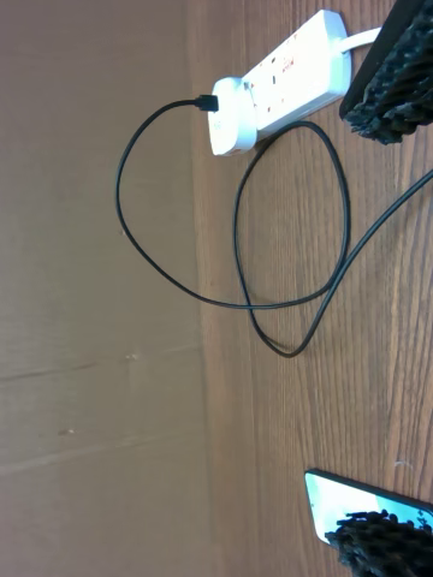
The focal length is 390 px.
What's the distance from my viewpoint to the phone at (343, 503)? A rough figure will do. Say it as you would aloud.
fourteen inches

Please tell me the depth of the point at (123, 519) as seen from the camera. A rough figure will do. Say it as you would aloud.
twenty-four inches

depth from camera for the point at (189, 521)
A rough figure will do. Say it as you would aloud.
twenty-seven inches

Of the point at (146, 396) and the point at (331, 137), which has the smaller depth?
the point at (331, 137)

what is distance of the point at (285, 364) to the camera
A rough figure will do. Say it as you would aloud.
seventeen inches

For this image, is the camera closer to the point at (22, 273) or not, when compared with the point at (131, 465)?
yes

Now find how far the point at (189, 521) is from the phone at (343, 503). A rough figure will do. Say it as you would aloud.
sixteen inches

